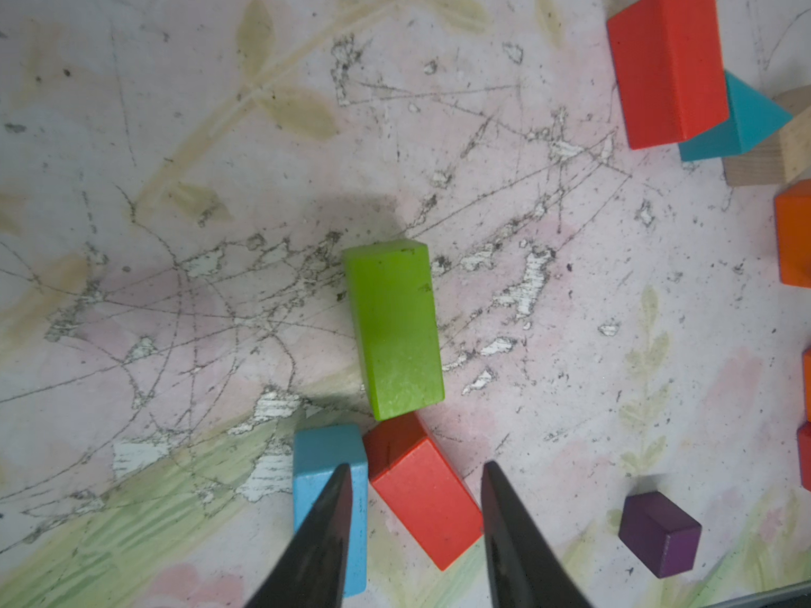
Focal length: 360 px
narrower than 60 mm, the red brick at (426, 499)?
Yes.
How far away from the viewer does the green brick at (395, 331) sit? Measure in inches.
5.3 in.
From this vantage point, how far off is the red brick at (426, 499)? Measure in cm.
15.1 cm.
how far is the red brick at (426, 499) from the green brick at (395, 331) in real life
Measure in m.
0.072 m.
